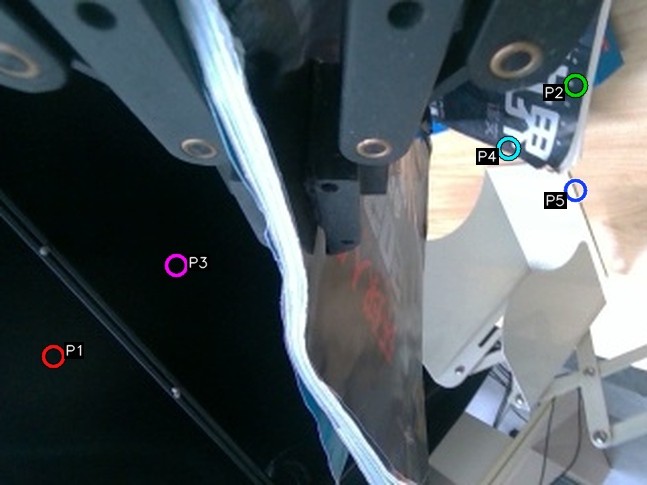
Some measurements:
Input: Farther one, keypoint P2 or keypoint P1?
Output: keypoint P1
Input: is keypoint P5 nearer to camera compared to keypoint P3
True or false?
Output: True.
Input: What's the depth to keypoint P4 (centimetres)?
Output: 32.3
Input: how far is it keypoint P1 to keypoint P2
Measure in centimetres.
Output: 123.7
